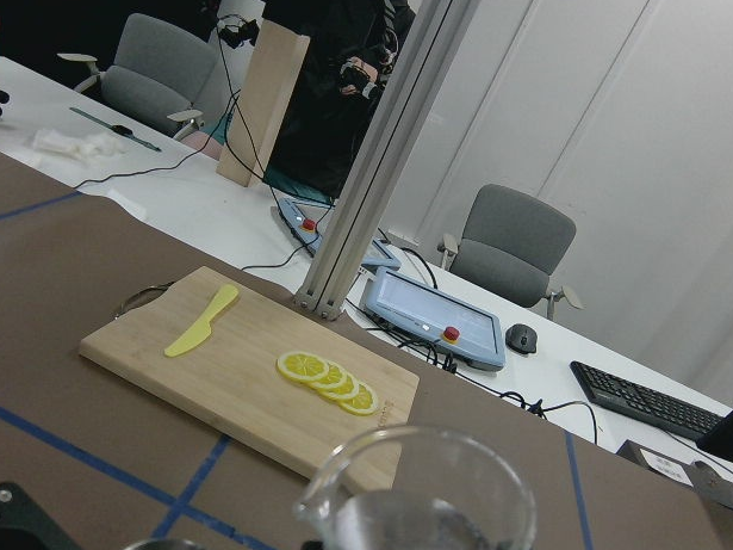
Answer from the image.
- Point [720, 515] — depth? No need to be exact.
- Approximately 0.8m.
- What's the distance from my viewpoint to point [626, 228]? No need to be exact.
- Approximately 2.5m.
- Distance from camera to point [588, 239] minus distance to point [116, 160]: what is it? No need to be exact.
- Approximately 1.4m.
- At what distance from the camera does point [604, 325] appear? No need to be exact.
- Approximately 2.7m.
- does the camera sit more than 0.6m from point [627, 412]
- Yes.
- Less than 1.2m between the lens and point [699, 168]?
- No.
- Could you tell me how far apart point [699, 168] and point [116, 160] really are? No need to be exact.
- Approximately 2.3m.
